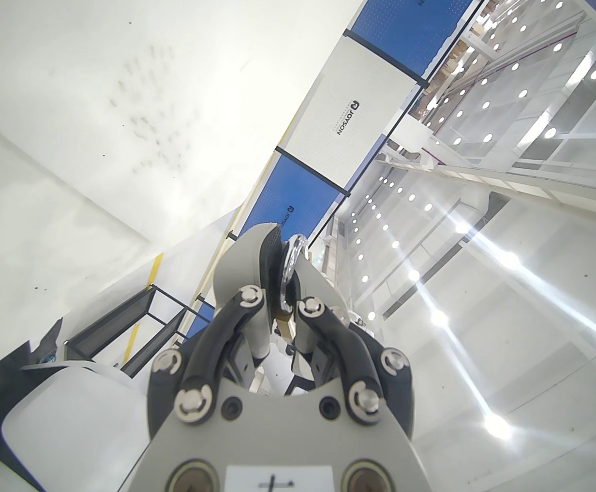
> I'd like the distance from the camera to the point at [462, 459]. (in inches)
228.2
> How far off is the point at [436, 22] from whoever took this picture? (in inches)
86.1
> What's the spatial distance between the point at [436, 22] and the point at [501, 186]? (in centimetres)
788.5
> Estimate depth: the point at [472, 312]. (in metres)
7.042
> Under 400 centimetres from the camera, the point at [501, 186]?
no
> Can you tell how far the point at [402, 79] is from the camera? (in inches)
96.6
